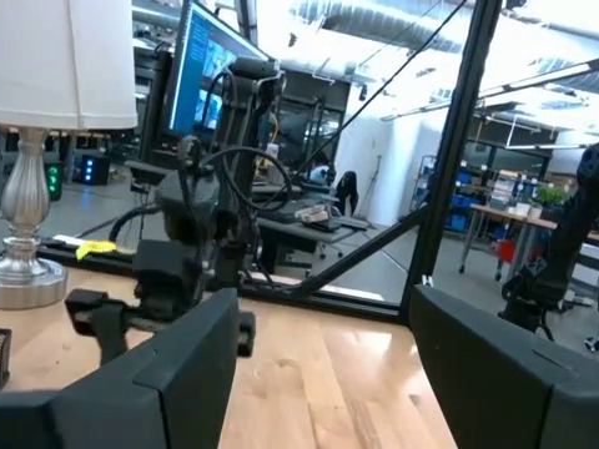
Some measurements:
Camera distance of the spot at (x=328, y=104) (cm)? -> approximately 492 centimetres
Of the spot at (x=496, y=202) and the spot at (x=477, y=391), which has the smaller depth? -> the spot at (x=477, y=391)
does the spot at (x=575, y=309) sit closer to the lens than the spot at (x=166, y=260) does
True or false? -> false
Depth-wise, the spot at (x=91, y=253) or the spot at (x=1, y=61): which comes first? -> the spot at (x=1, y=61)
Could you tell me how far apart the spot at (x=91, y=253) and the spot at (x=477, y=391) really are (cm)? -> approximately 79 centimetres
